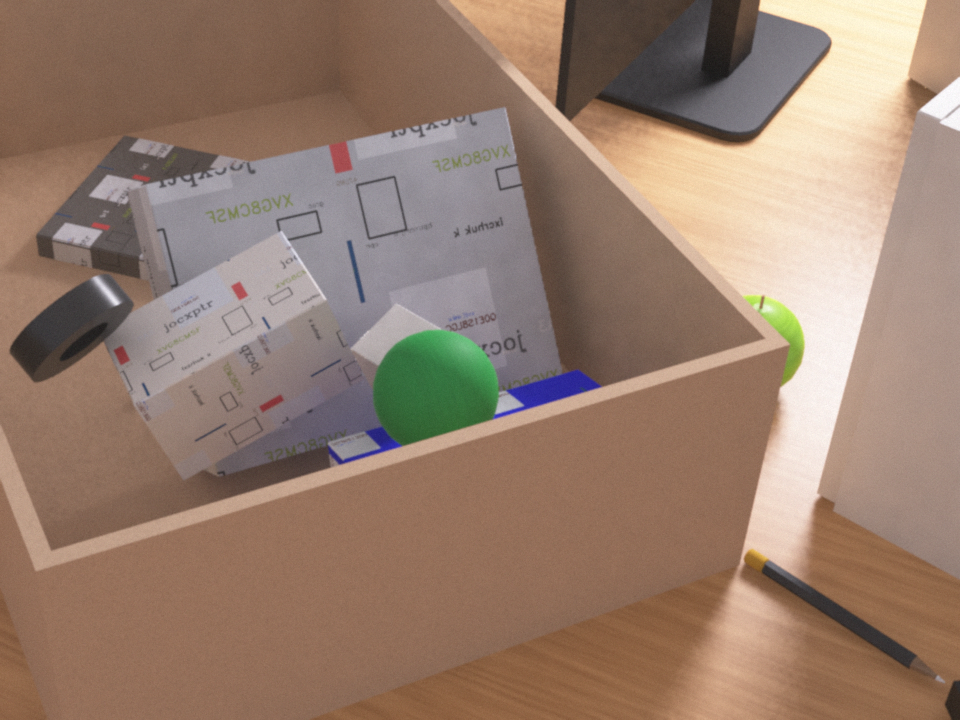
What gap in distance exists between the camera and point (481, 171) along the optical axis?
3.263ft

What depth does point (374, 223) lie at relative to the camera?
3.176ft

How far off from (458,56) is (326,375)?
0.315m

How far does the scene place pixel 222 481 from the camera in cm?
98.0

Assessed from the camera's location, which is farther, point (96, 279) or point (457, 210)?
point (457, 210)

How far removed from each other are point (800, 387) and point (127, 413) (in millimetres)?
447

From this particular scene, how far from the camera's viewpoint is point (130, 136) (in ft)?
4.178

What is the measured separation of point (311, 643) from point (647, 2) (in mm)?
615

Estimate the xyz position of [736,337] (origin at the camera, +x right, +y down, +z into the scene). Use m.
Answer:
(0.140, -0.012, 0.874)

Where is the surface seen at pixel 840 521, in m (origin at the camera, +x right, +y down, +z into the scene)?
(0.222, 0.100, 0.987)

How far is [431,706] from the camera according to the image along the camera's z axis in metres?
0.861

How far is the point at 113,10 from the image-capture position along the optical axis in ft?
3.959

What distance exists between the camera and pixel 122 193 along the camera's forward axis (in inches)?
46.43

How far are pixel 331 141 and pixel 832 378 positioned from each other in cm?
44.9

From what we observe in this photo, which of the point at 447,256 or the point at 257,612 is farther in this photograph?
the point at 447,256

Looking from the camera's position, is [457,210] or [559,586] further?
[457,210]

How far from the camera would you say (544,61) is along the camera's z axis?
1.408 m
